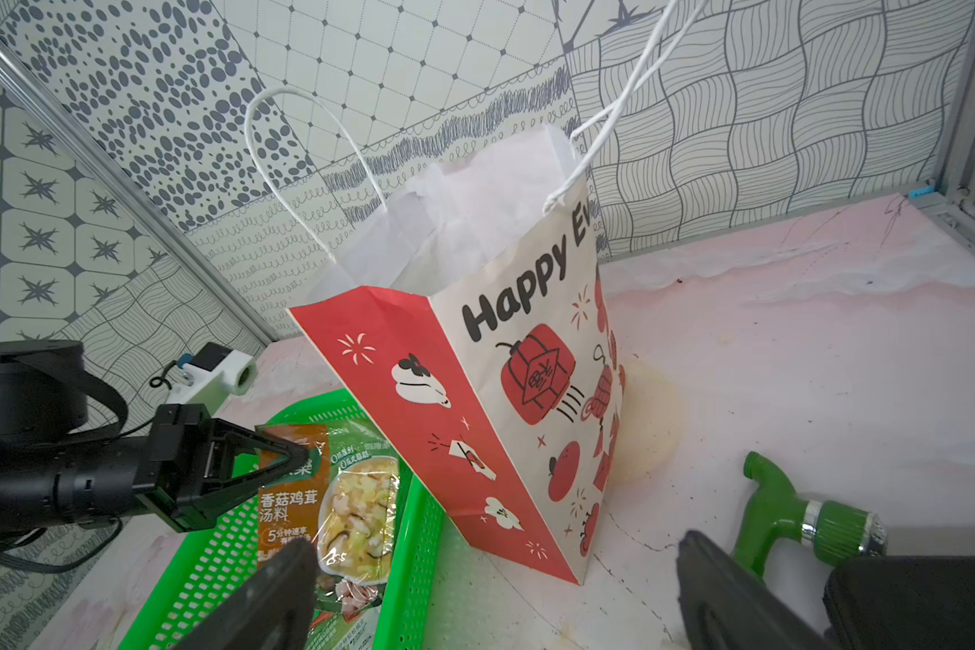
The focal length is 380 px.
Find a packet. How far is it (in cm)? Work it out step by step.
Location: (331, 503)
Edges: (327, 610), (328, 421)
Size in pixels = √((328 − 327)² + (610 − 421)²) = 189 px
Physical size ≈ 16.5 cm
Depth = focal length × physical size ÷ size in pixels = 380 × 16.5 ÷ 189 = 33.2 cm
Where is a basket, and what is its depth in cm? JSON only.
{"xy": [213, 564], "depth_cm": 37.8}
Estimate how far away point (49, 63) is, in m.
0.598
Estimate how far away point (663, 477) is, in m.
0.335
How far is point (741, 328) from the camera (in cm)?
40.8
